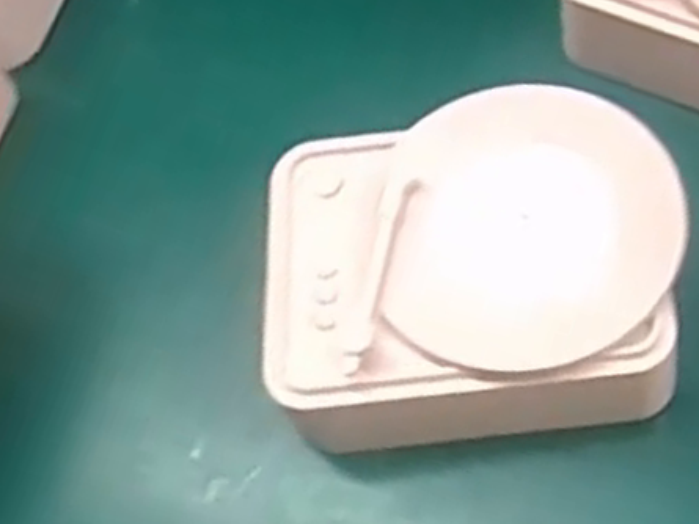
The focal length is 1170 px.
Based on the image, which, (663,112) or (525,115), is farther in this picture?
(663,112)

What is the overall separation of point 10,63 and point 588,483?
28.1 centimetres

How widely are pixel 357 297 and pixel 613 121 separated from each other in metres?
0.101

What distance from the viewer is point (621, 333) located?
13.73 inches

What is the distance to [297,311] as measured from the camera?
379 millimetres

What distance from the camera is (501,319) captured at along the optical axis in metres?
0.359

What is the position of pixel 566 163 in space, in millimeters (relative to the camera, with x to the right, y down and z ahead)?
(70, -32, 376)

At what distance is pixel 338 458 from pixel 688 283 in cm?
15.6

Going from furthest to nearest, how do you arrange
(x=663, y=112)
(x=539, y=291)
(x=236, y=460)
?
(x=663, y=112)
(x=236, y=460)
(x=539, y=291)

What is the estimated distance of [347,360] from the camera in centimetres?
36.2

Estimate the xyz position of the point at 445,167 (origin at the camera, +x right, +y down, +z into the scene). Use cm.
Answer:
(3.1, -3.1, 38.2)

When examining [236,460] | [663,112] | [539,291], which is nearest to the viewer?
[539,291]

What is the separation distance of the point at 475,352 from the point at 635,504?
0.078 meters

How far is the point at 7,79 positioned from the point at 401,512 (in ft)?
0.776

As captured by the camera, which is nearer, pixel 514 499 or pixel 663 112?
pixel 514 499

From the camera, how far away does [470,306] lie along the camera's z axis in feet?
1.189

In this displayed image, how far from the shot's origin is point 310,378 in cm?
36.7

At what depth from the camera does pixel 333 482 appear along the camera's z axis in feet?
1.298

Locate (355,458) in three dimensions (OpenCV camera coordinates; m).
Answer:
(0.003, 0.065, 0.398)

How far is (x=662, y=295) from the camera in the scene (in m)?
0.350

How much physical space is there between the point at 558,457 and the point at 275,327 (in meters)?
0.103

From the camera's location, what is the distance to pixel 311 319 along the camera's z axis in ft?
1.237
